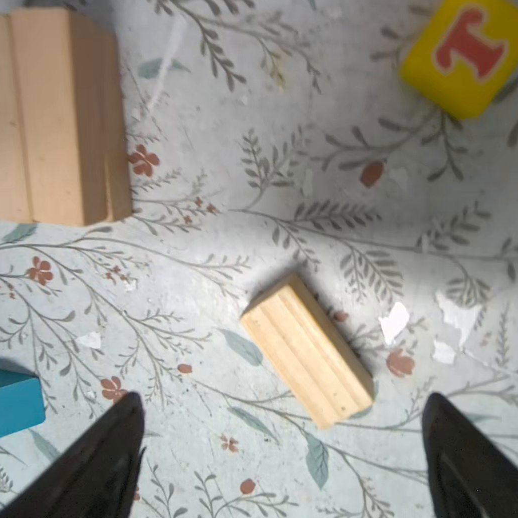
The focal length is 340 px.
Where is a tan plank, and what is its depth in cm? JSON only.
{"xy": [296, 335], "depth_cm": 14.2}
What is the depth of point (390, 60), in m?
0.125
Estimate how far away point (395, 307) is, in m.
0.145
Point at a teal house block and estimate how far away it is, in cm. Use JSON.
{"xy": [8, 398], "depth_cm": 19.2}
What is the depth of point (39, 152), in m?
0.132
